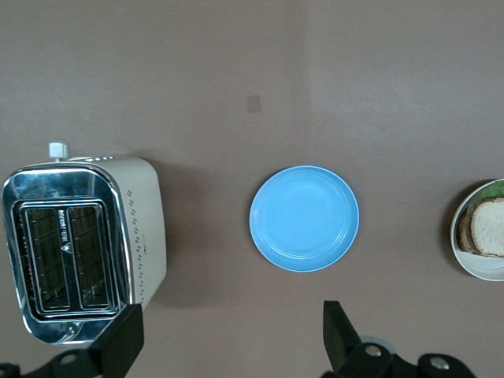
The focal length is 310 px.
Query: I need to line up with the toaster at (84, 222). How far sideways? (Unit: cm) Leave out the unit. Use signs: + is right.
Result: -21.8
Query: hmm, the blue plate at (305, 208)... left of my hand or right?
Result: right
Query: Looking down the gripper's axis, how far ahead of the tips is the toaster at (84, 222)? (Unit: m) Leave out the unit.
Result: 0.243
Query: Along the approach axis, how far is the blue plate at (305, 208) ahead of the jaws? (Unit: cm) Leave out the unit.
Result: 40.1
